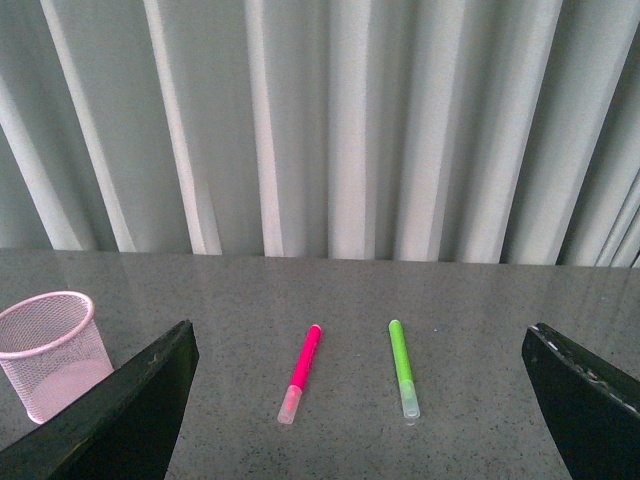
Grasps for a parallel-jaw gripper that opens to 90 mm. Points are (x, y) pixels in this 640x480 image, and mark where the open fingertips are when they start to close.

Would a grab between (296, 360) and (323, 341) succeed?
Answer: No

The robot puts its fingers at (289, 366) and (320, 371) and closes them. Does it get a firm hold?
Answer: Yes

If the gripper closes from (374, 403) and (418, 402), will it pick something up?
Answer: No

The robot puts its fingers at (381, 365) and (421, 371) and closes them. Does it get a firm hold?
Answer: Yes

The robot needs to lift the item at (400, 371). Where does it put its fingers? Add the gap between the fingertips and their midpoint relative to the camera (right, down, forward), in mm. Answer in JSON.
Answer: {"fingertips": [[384, 366], [416, 365]], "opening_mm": 36, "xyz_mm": [90, 136, 447]}

